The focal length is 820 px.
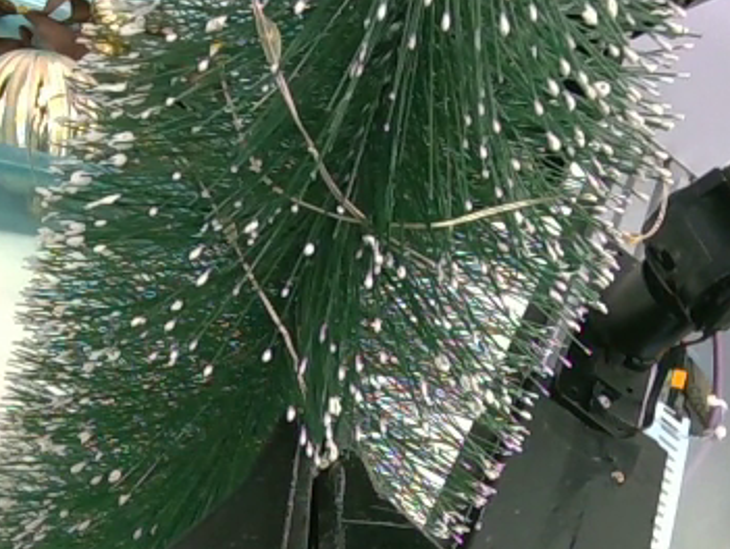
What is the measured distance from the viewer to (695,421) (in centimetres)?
63.1

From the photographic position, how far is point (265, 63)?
0.422ft

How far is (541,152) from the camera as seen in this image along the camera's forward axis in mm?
136

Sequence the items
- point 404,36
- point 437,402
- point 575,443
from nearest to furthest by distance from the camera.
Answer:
point 404,36 < point 437,402 < point 575,443

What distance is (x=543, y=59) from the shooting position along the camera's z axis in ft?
0.423

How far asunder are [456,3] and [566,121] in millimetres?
27

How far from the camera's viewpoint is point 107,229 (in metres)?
0.143

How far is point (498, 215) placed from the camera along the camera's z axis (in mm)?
138

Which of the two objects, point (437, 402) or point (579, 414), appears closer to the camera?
point (437, 402)

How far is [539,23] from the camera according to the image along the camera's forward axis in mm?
127

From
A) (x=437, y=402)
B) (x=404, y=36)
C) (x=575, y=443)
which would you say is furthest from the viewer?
(x=575, y=443)

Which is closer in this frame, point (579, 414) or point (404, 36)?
point (404, 36)

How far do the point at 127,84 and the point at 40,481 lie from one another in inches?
3.16

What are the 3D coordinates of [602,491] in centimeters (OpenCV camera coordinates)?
(15.5, 14.2, 53.2)

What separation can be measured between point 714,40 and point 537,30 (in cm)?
75.6

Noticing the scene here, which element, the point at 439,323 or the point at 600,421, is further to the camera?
the point at 600,421

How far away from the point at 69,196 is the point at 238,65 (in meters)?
0.040

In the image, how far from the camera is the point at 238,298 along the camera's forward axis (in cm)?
13.9

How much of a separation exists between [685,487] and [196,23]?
0.550 meters

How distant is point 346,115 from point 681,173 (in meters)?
0.813

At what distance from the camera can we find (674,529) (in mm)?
550

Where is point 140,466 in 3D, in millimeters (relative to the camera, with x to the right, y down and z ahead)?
(-43, 36, 149)

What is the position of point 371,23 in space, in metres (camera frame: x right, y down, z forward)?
(0.001, -0.037, 0.123)
